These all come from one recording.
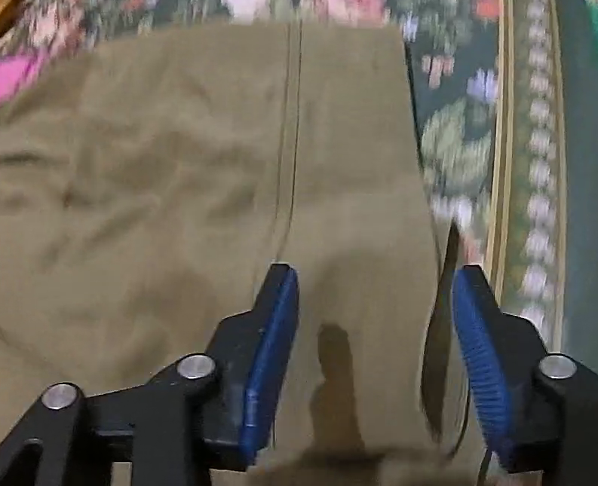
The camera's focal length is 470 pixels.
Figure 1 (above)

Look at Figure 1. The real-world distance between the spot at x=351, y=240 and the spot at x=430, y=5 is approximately 0.173 metres.
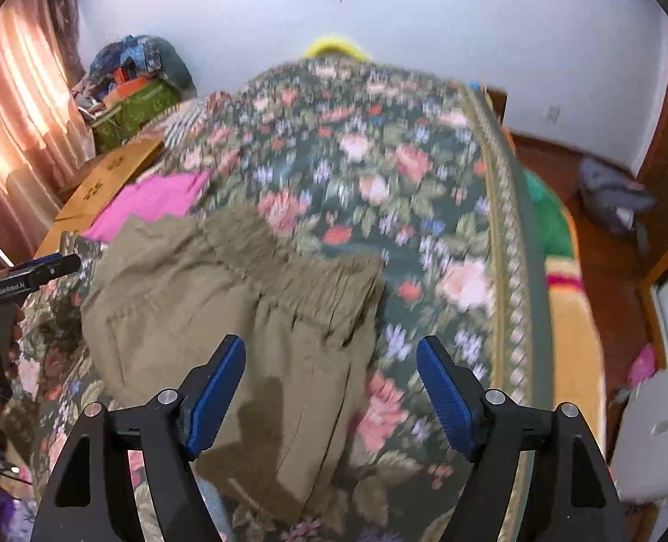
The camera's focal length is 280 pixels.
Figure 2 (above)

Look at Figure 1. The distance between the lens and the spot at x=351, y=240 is 0.184 metres.
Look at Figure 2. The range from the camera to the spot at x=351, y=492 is 0.122 metres.
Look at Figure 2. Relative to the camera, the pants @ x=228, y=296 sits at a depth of 0.186 metres.
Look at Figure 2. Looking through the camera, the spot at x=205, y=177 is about 0.373 metres away.
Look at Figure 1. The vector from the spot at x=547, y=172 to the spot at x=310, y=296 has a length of 0.131 metres.
